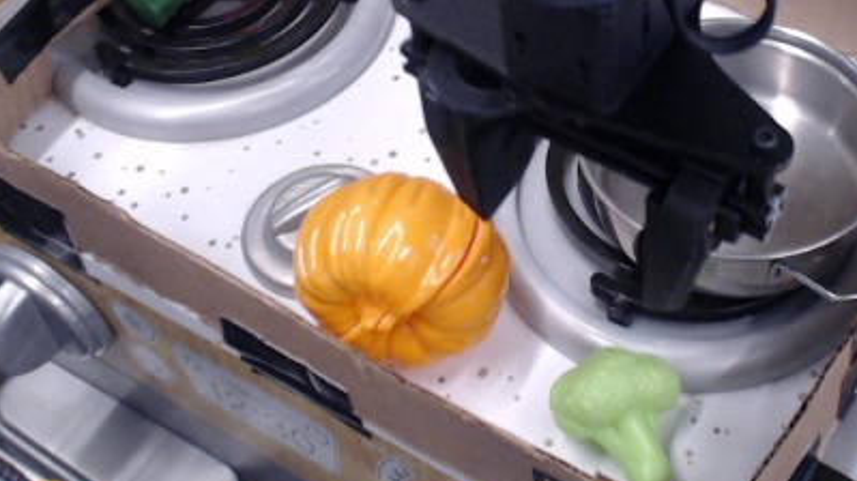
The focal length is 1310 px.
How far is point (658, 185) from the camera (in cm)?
29.2
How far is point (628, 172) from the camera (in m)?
0.304
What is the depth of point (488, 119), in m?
0.324
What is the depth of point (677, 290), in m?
0.311
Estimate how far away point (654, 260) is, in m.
0.306
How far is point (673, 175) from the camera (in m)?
0.294
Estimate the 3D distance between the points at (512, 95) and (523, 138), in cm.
3.9
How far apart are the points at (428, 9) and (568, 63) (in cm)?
4.7
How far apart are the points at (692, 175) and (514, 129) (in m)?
0.067
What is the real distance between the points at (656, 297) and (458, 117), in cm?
6.6
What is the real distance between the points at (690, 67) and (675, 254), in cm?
4.3
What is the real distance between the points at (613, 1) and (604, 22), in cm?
0.5
